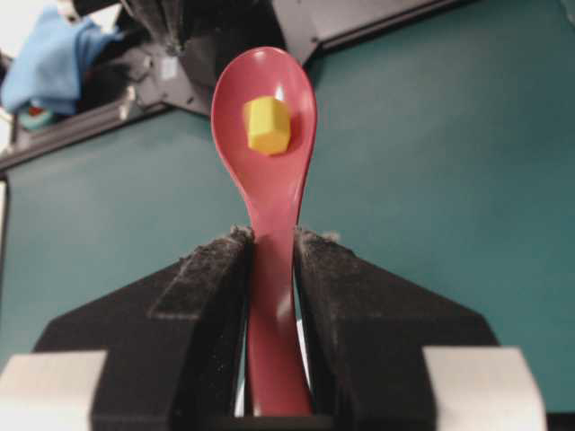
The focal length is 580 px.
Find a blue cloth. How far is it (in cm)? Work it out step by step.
Position in the image: (45, 76)
Endpoints: (22, 49), (81, 83)
Size in the image = √((81 − 22)² + (83 − 49)²) = 68 px
Real size ≈ 7.6 cm
Distance = focal length × real size / size in the image = 580 × 7.6 / 68 = 64.8 cm
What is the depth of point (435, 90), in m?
0.599
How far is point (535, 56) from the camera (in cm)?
59.1
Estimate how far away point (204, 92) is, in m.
0.643
